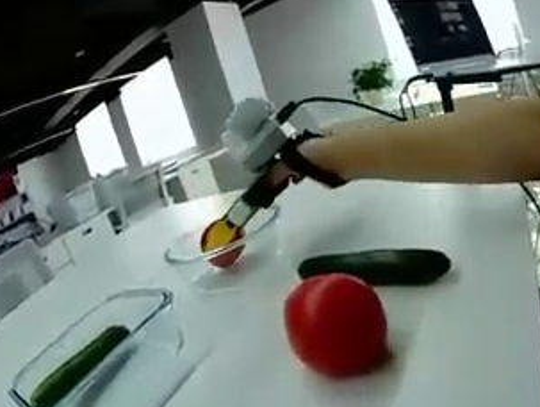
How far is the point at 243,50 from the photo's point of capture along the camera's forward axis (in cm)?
435.5

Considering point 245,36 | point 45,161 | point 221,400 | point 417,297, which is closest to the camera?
point 221,400

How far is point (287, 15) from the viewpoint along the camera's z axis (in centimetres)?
491.4

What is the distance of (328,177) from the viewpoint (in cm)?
43.6

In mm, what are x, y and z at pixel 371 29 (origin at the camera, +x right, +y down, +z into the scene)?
(1199, -2278, 4371)

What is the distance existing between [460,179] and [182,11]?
494.0 cm

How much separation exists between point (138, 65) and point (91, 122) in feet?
4.59

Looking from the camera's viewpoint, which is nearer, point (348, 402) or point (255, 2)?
point (348, 402)

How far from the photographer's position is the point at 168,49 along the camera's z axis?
5.38 meters

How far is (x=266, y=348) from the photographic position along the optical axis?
1.033 feet

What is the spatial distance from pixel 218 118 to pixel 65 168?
14.099 feet

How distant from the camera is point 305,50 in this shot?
16.233 feet

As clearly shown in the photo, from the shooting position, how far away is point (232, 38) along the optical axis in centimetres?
425.1

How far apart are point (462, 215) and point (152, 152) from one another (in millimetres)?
6045

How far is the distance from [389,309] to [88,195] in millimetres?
2659

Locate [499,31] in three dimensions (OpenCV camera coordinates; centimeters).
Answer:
(255.9, -214.9, 350.4)

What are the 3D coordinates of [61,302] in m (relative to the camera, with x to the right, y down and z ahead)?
(-0.479, 0.200, 0.733)

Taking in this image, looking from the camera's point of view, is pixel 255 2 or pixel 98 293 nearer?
pixel 98 293

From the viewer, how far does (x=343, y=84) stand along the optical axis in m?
4.82

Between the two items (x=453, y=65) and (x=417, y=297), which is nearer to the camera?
(x=417, y=297)

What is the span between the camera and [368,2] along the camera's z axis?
4.28 metres

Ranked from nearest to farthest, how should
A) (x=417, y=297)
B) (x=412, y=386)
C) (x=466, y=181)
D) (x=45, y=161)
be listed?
(x=412, y=386), (x=417, y=297), (x=466, y=181), (x=45, y=161)

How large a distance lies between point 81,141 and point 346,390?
7.39 meters
